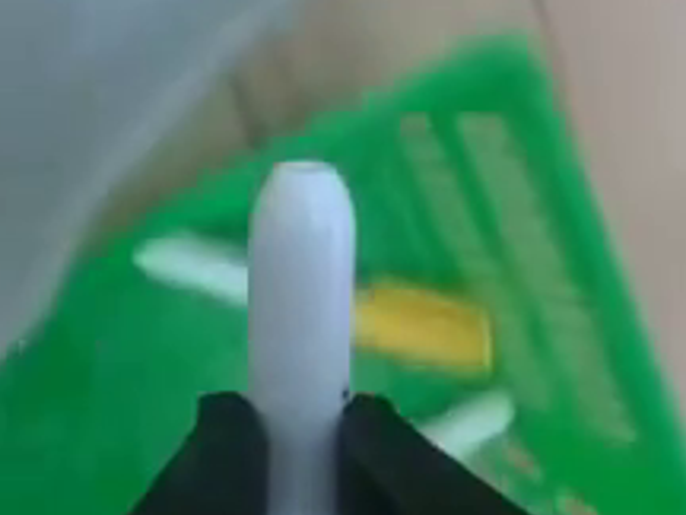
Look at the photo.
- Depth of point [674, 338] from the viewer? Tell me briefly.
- Somewhere near 275 millimeters.
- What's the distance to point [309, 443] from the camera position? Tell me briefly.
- Around 98 millimeters.
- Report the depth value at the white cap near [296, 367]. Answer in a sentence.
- It's about 97 millimeters away.
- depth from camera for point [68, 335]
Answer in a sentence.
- Point [68, 335] sits about 221 millimeters away.
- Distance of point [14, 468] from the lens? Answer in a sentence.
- That's 223 millimeters.
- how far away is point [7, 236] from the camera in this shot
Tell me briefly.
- 210 millimeters.
